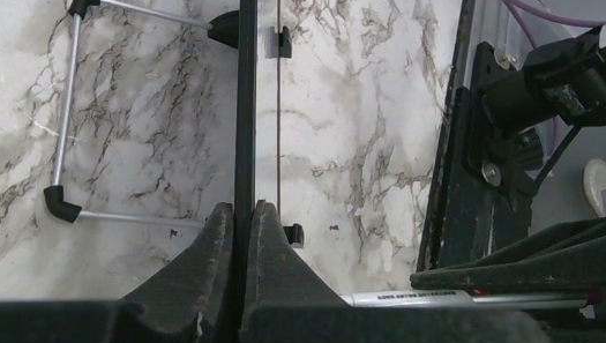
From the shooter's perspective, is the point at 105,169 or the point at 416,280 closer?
the point at 416,280

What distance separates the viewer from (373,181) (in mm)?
450

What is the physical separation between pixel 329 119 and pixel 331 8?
126mm

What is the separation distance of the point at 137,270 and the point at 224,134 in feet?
0.40

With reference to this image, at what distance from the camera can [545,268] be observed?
0.17 metres

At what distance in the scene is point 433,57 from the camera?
56.9cm

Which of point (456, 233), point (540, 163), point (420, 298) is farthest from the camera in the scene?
point (540, 163)

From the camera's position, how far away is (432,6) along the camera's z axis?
1.985 ft

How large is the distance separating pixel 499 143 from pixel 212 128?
350 mm

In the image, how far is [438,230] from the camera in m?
0.48

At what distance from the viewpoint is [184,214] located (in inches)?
13.17

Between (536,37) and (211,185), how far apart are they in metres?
0.58

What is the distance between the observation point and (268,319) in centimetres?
3.4

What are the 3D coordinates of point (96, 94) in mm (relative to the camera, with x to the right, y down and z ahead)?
(-137, -51, 321)

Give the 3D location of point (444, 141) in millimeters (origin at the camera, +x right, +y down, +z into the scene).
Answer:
(147, -32, 532)

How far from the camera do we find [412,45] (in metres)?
0.55

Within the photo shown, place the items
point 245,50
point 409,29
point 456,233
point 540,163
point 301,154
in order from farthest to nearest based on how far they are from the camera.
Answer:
point 540,163
point 409,29
point 456,233
point 301,154
point 245,50

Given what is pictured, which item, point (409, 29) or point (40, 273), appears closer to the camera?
point (40, 273)

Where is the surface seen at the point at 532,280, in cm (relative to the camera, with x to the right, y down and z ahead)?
(7.7, 3.6, 17.4)

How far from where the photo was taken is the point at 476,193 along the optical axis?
528mm

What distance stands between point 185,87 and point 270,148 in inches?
3.19

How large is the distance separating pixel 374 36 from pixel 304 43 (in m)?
0.10
